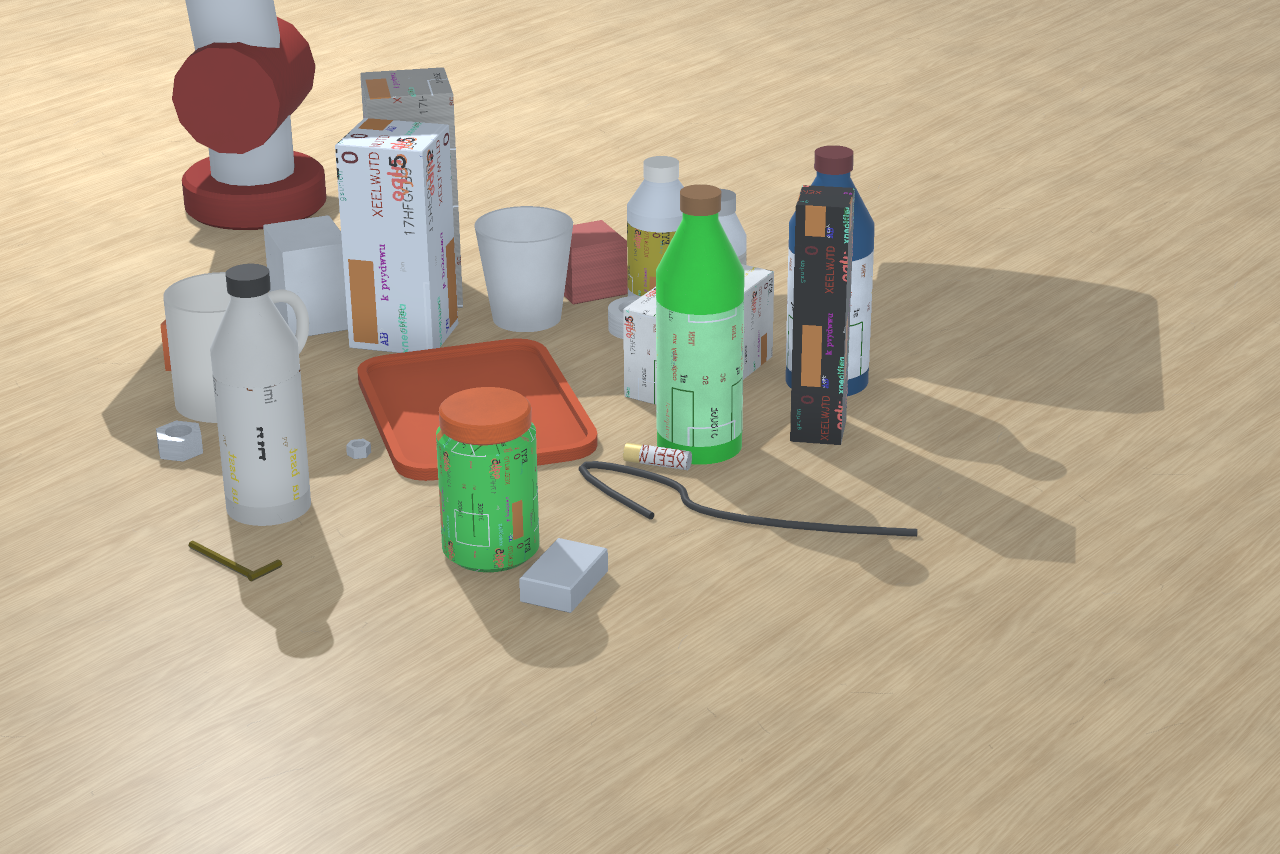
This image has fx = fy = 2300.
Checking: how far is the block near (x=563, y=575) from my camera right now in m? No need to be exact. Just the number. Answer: 1.5
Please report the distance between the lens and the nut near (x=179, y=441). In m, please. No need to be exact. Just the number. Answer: 1.7
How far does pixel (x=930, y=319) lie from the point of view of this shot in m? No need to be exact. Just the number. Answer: 2.0
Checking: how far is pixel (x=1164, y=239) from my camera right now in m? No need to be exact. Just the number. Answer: 2.1
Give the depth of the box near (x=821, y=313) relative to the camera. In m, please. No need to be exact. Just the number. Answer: 1.7
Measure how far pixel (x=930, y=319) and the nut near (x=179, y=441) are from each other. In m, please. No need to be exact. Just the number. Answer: 0.6
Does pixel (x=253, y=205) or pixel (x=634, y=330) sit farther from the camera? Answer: pixel (x=253, y=205)
